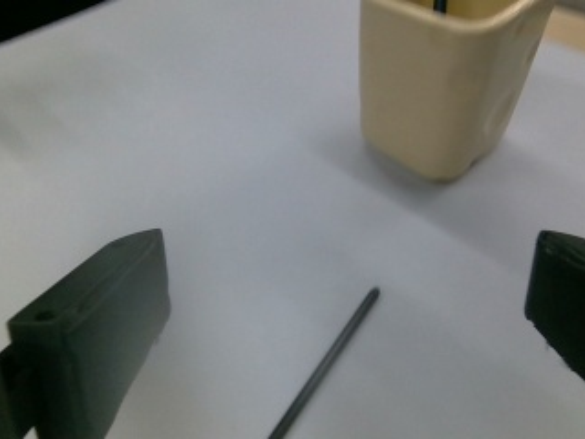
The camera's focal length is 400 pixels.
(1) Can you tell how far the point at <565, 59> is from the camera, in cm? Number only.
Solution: 32.7
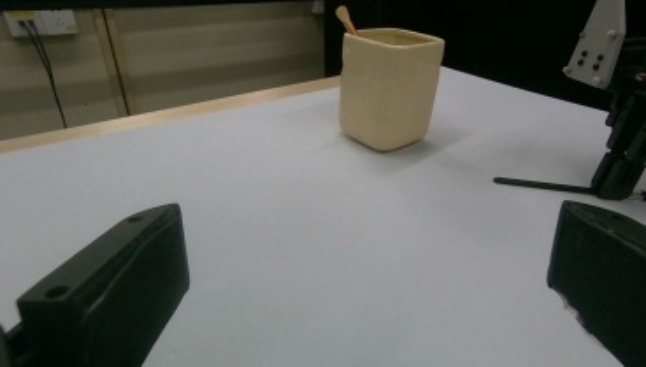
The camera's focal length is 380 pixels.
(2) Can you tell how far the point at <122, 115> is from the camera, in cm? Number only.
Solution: 143.6
